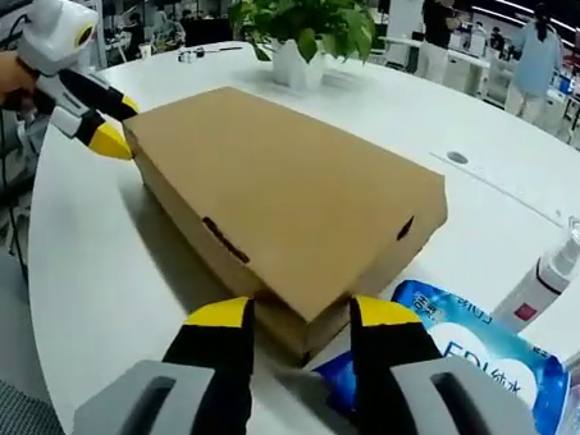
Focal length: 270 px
sensor-to-potted plant seen at x=307, y=14 distance (centimetres): 46.2
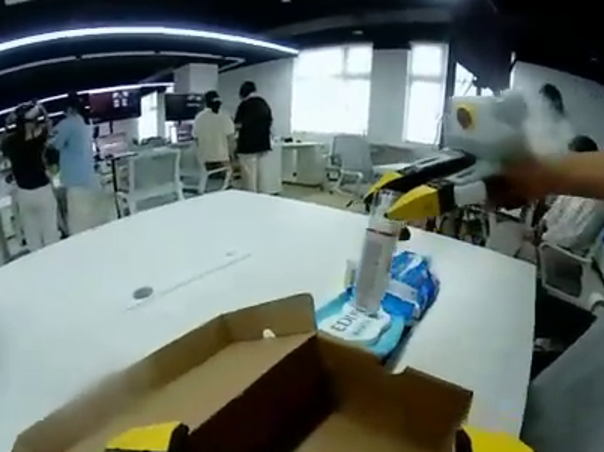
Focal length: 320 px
sensor-to-blue soft pack seen at x=397, y=301 distance (centimetres): 43.8
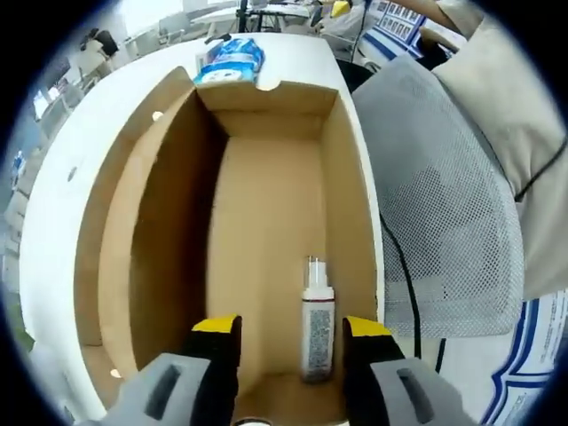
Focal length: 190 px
sensor-to-open shoe box seen at x=266, y=222 distance (centimetres): 19.1
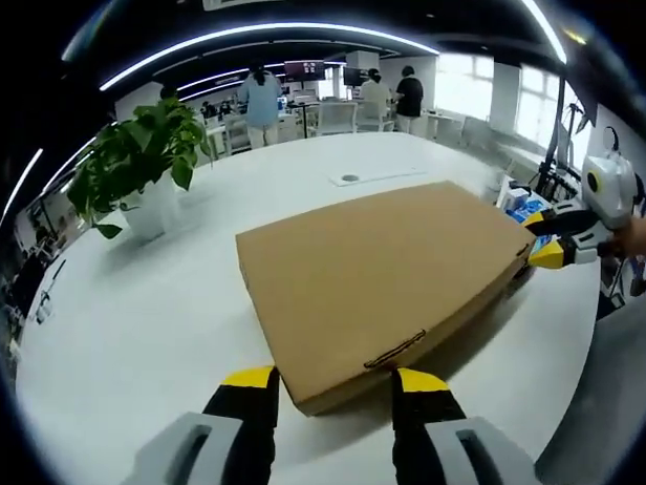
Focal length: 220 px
sensor-to-flat brown cardboard shoe box seen at x=379, y=281 distance (centimetres): 13.5
